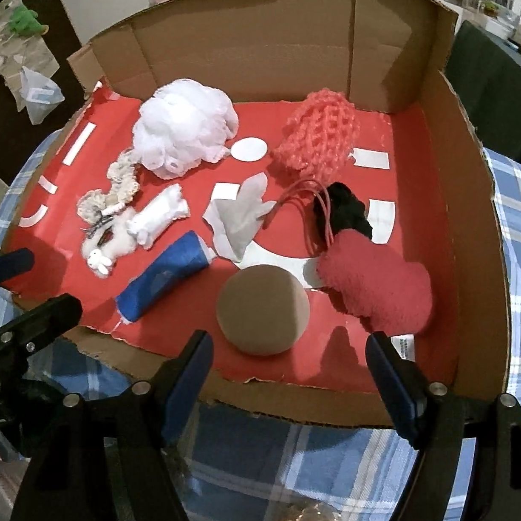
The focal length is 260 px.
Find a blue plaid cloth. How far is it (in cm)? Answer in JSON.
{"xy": [248, 464], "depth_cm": 12.3}
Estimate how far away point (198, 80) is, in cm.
21.3
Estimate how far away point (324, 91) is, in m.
0.155
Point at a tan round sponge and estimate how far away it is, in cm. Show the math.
Position in the image: (262, 305)
Opposite edges: (216, 310), (309, 310)
Span in the image = 309 − 216 = 93 px
True span ≈ 5.5 cm
Distance = focal length × true span ÷ span in the image = 260 × 5.5 ÷ 93 = 15.4 cm
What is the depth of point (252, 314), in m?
0.146
